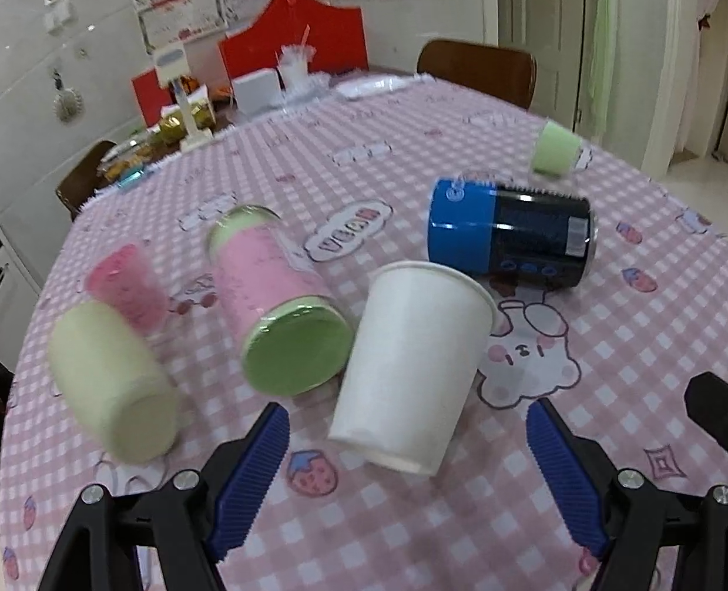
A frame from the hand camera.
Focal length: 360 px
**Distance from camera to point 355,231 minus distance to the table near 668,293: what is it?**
0.109 meters

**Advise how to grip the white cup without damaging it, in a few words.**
squeeze its sides gently

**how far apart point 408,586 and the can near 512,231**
0.207 meters

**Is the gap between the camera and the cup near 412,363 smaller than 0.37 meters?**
Yes

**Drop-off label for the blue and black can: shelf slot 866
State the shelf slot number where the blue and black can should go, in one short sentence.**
The blue and black can should go in shelf slot 866.

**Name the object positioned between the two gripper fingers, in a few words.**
a white paper cup

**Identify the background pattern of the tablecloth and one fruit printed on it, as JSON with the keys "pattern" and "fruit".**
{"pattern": "checked", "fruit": "strawberry"}

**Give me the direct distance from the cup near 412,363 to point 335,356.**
0.064 meters

